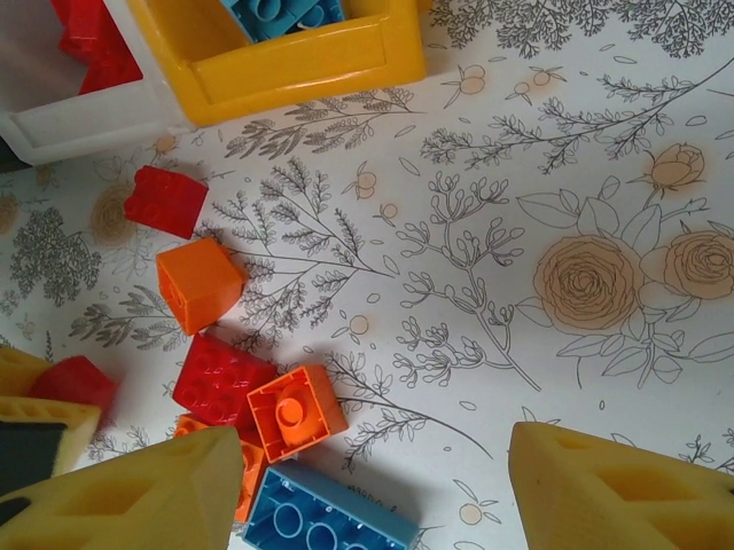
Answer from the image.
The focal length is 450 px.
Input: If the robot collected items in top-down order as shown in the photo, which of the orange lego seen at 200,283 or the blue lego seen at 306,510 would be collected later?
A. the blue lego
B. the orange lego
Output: A
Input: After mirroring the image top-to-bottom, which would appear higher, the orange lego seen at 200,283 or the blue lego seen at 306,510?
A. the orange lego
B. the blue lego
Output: B
